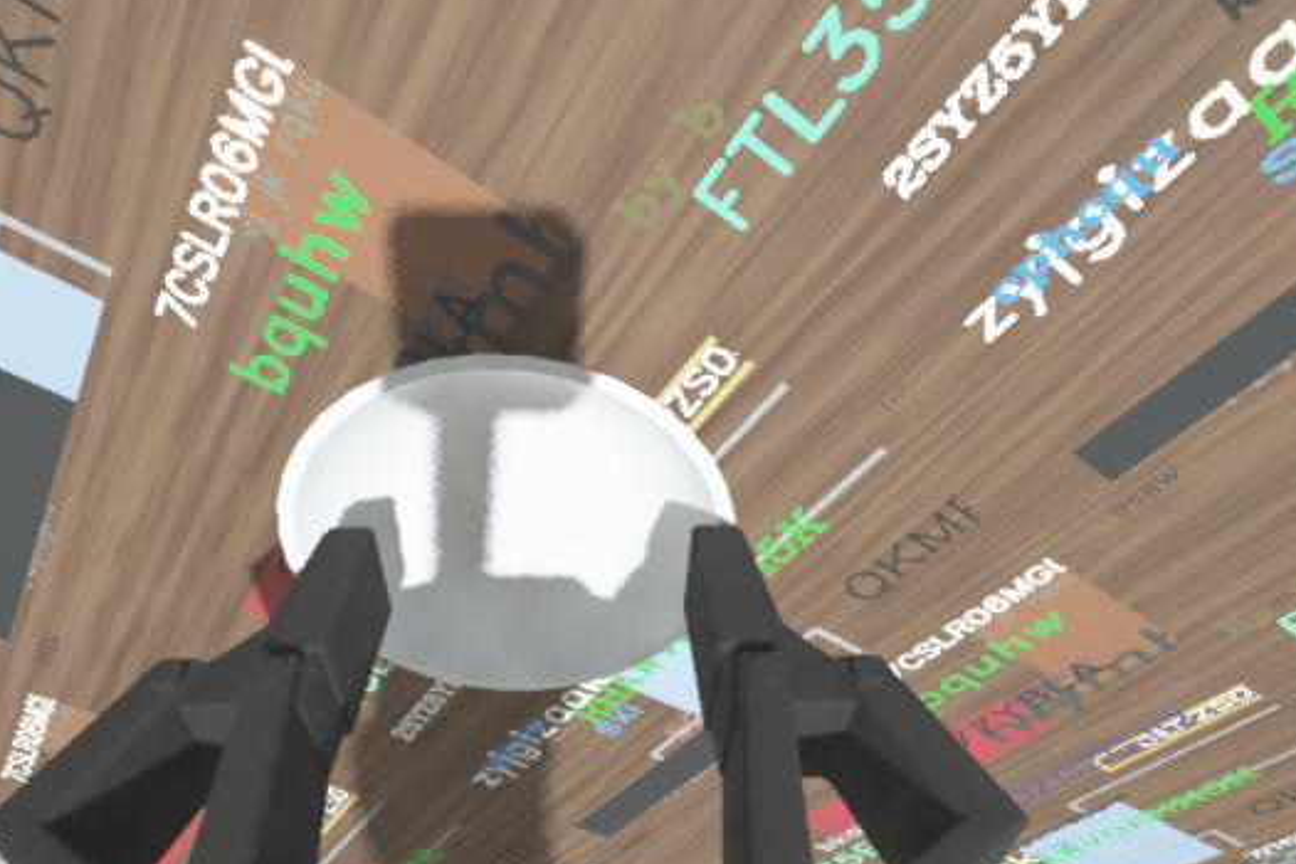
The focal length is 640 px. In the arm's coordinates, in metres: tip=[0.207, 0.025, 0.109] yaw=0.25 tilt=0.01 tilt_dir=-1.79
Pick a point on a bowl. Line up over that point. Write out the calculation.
Bowl: at (512, 517)
Going straight down, the gripper lands at: (542, 490)
Error right in the picture ≈ -0.008 m
Error up in the picture ≈ -0.008 m
Picture right, in the arm's axes = (cos(yaw), sin(yaw)) = (cos(0.25), sin(0.25)) = (0.969, 0.247)
Picture up, in the arm's axes = (-sin(yaw), cos(yaw)) = (-0.247, 0.969)
Move = error right × picture right + error up × picture up = -0.008 × (0.969, 0.247) + (-0.008) × (-0.247, 0.969) = (-0.006, -0.010) m
Goal = tip + move = (0.207, 0.025) + (-0.006, -0.010) = (0.201, 0.015) m
Distance to move = √((-0.006)² + (-0.010)²) = 0.012 m
Lined up already (within 0.02 m)? 0.012 < 0.02, so yes
